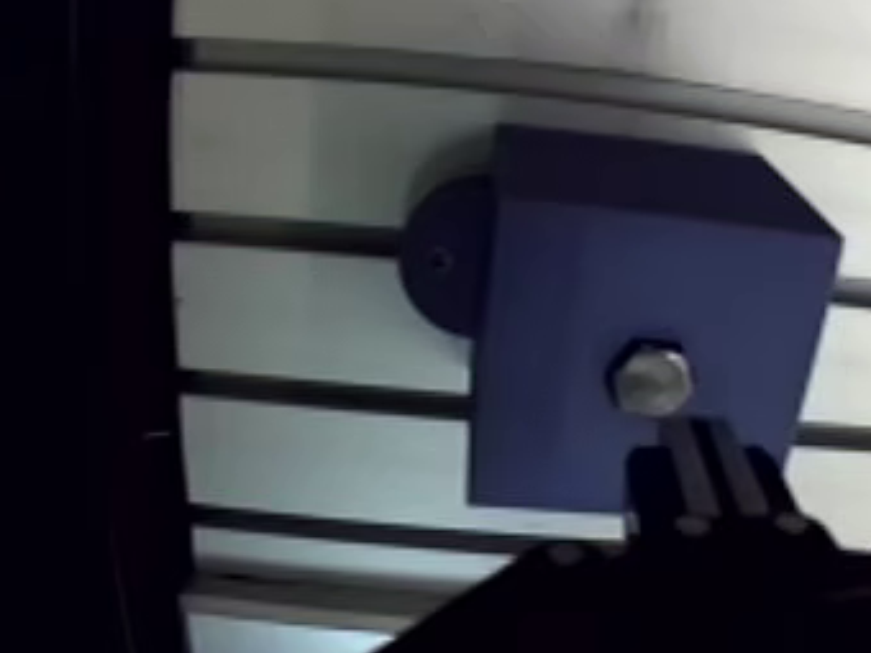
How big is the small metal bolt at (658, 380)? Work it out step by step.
Actual size ≈ 1.8 cm
Edges: (610, 380), (692, 380)
Size in pixels = 692 - 610 = 82 px
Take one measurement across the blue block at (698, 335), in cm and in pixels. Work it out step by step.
Actual size ≈ 7.4 cm
Edges: (483, 313), (815, 347)
Size in pixels = √((815 - 483)² + (347 - 313)²) = 334 px
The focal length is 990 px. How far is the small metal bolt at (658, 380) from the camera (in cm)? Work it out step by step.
Distance from the camera = focal length × actual size / size in pixels = 990 × 1.8 / 82 = 21.7 cm
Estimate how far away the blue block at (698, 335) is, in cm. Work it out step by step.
Distance from the camera = focal length × actual size / size in pixels = 990 × 7.4 / 334 = 21.9 cm
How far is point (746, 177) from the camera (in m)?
0.238
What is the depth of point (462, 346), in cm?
28.9
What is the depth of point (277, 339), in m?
0.285
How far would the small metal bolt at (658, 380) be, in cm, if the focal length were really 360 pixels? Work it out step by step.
Distance from the camera = focal length × actual size / size in pixels = 360 × 1.8 / 82 = 7.9 cm
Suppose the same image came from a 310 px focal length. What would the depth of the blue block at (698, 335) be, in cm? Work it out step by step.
Distance from the camera = focal length × actual size / size in pixels = 310 × 7.4 / 334 = 6.9 cm
